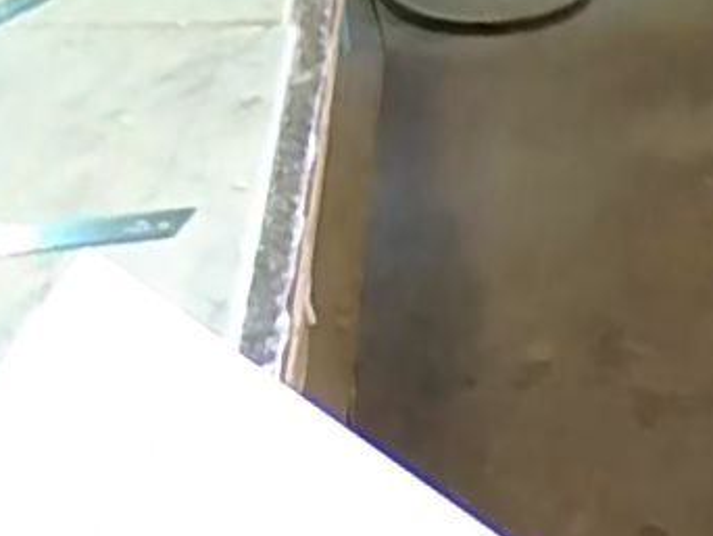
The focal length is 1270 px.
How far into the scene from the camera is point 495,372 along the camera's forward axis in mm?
1666

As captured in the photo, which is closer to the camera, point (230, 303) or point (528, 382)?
point (230, 303)

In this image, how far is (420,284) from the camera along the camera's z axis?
171.0 centimetres

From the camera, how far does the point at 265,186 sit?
1.876ft

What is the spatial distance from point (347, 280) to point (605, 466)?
0.380m

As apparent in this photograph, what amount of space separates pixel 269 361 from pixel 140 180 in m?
0.123

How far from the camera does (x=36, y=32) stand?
0.687 metres

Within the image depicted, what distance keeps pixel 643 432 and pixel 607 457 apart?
0.190 feet

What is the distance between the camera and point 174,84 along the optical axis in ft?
2.079

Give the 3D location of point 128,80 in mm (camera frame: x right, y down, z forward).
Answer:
(-114, -94, 637)

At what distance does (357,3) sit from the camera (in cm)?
205.6

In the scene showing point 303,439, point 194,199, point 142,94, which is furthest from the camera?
point 142,94

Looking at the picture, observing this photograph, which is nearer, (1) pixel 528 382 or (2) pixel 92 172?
(2) pixel 92 172

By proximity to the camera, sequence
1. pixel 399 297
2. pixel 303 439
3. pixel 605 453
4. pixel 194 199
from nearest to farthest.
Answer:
pixel 303 439 → pixel 194 199 → pixel 605 453 → pixel 399 297

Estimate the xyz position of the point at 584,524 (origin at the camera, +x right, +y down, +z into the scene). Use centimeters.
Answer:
(24.4, 27.4, 135.0)

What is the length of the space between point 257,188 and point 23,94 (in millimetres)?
151

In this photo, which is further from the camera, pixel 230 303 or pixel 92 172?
pixel 92 172

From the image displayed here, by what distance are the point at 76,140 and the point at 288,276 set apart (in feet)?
0.444

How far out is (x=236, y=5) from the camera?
2.250ft

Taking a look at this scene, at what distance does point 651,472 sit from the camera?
4.849 ft

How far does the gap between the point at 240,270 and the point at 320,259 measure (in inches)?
33.10

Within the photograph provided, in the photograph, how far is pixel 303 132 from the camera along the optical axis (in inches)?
24.04

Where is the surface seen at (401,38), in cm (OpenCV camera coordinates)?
(8.7, -44.3, 244.5)
